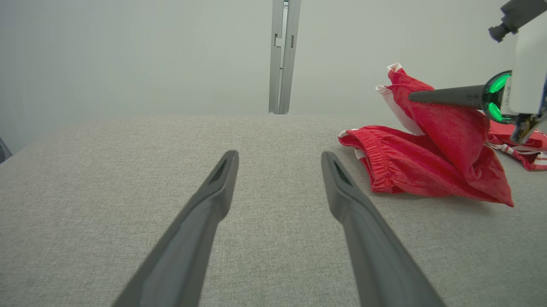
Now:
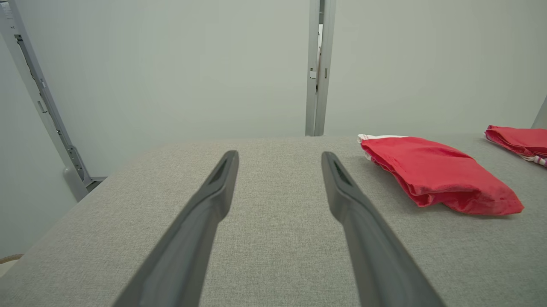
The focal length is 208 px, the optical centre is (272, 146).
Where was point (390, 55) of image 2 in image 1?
[363, 25]
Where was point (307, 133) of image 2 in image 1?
[270, 108]
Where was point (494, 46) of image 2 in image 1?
[467, 25]
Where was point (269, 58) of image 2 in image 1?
[226, 17]
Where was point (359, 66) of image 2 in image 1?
[329, 35]
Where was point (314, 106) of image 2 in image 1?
[278, 79]
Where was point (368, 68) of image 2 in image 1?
[338, 38]
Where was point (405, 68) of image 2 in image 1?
[377, 42]
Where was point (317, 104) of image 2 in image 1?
[282, 76]
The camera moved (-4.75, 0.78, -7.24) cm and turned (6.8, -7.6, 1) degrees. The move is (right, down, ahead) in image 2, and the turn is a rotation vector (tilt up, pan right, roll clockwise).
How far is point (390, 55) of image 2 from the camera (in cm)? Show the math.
In image 1: (363, 25)
Lens distortion: small
Corrected for the turn = (363, 25) rotated by (-6.8, 7.6, -1) degrees = (389, 48)
Parallax in y = 48 - 55 = -7 px, too small to triangulate
Depth ≈ 72.8 cm
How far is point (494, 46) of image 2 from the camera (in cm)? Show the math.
In image 1: (467, 25)
Lens distortion: too large to triangulate
Depth ≈ 71.5 cm
